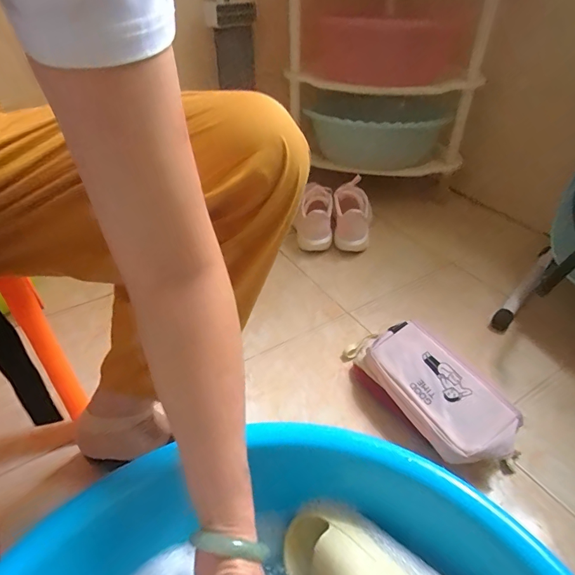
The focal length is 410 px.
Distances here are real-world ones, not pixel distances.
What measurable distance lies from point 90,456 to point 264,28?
93.2cm

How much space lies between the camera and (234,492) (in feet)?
1.034

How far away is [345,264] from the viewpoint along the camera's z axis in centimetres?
93.8

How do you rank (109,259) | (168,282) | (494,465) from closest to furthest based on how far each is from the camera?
(168,282)
(109,259)
(494,465)

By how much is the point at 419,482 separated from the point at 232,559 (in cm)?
17.4

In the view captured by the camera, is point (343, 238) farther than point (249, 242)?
Yes

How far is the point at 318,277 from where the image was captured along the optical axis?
2.874 ft

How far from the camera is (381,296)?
0.843m

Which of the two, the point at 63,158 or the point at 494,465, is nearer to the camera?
the point at 63,158

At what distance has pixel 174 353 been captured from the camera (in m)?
0.308

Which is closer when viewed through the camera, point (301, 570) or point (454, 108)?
point (301, 570)

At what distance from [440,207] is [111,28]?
0.971 meters

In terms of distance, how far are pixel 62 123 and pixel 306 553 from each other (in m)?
0.425

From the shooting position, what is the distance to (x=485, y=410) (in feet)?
1.819

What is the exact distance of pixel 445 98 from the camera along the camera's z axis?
1.023 m

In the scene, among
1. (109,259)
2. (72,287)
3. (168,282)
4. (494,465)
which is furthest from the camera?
(72,287)

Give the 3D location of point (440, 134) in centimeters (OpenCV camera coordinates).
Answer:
(41.0, -41.0, 108.7)

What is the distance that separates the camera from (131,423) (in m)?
0.489

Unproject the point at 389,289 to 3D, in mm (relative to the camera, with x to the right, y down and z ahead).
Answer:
(221, 3, 880)

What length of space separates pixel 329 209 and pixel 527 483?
2.032ft

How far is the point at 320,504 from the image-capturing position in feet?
1.350

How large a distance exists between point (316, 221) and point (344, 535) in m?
0.646

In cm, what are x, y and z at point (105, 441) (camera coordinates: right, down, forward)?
(-22.6, 19.1, 50.5)
